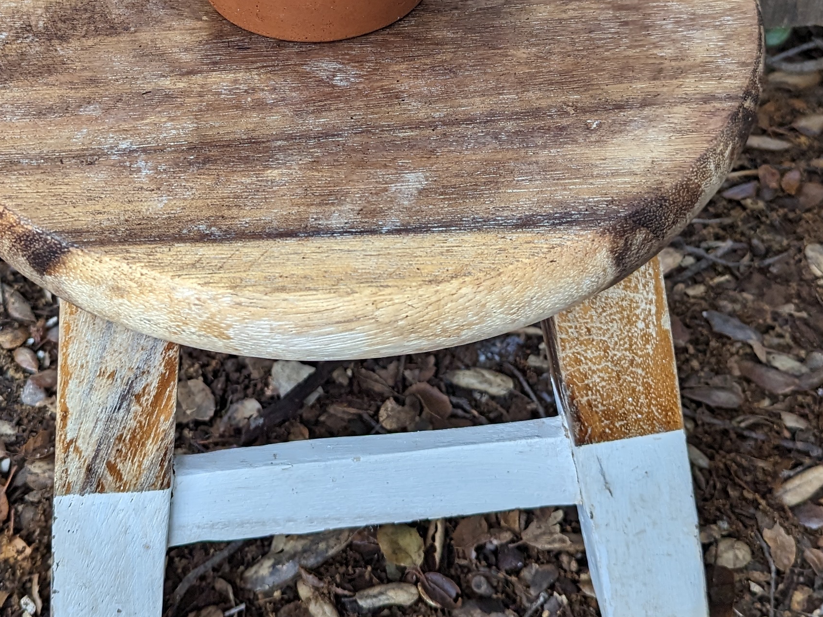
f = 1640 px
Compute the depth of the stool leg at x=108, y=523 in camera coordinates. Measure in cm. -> Close to 55.9 cm.
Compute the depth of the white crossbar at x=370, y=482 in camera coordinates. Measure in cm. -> Close to 58.0 cm.
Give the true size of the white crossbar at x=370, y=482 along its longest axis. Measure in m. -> Roughly 0.141 m at its longest.
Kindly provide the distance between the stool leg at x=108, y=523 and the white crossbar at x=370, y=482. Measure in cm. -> That's roughly 9.3 cm.
